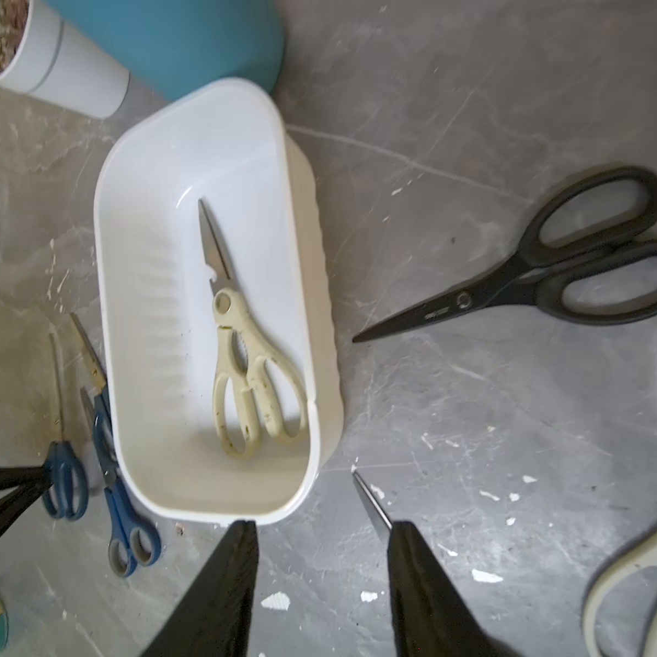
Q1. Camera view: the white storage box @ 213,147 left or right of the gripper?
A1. Left

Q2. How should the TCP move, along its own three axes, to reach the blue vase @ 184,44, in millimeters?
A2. 75 mm left, 130 mm up and 196 mm forward

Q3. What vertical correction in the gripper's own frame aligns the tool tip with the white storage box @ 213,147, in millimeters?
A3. 79 mm up

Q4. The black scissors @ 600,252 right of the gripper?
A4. Yes

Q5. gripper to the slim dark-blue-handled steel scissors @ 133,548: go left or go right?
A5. Left

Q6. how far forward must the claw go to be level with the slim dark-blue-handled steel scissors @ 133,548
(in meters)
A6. Approx. 0.156 m

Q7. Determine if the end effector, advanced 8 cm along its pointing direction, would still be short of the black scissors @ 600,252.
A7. Yes

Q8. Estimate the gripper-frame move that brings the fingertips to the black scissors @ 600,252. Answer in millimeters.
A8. 148 mm right, 36 mm up and 127 mm forward

